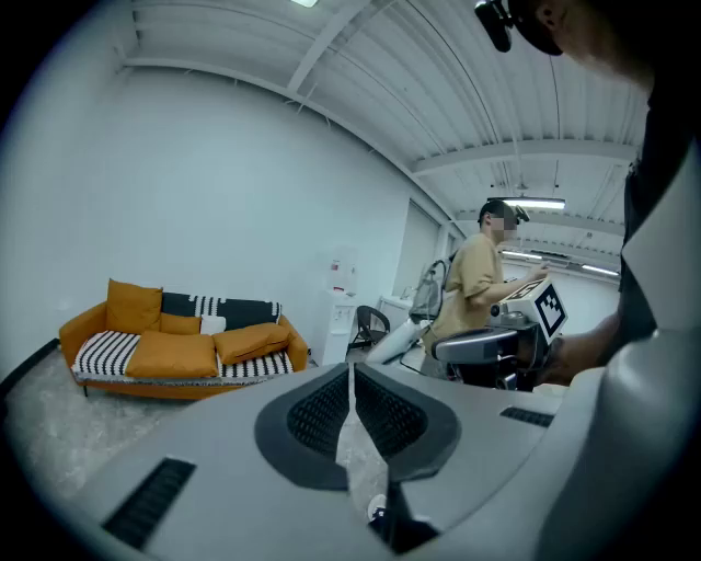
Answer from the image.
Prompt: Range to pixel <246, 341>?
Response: 0.91 m

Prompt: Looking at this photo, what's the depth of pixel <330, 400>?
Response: 0.08 m

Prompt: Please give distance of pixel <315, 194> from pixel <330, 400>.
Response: 1.84 m

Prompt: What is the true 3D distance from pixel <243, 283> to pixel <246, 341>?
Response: 0.64 m

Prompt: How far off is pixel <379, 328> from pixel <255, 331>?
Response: 1.76 m

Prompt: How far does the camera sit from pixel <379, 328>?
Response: 2.39 m

